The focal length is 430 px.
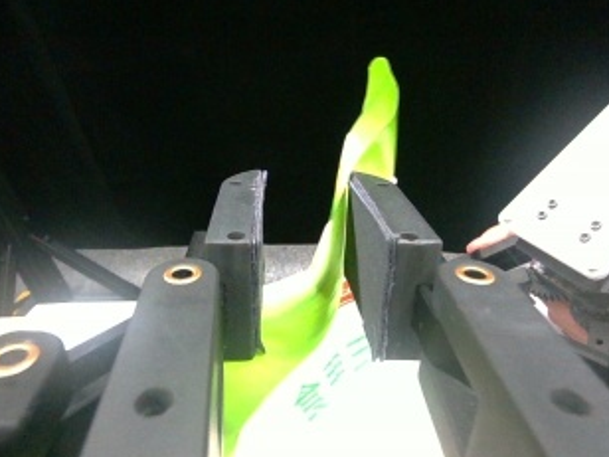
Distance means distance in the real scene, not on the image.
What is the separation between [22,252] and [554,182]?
1530mm

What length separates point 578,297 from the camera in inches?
9.13

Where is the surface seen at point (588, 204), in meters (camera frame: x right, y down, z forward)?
(0.132, -0.011, 0.207)

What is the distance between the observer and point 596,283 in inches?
8.26

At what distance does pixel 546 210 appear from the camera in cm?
22.1

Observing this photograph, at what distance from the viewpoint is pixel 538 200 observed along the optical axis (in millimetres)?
225

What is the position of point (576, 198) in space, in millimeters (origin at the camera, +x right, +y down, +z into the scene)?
(129, -14, 212)

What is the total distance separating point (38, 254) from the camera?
1.398 m

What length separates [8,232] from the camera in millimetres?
1271

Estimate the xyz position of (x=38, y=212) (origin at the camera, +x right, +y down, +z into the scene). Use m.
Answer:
(-0.939, -0.056, 1.454)

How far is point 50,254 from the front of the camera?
142.1 cm

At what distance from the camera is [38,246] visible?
1384mm

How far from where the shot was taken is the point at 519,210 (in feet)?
0.759
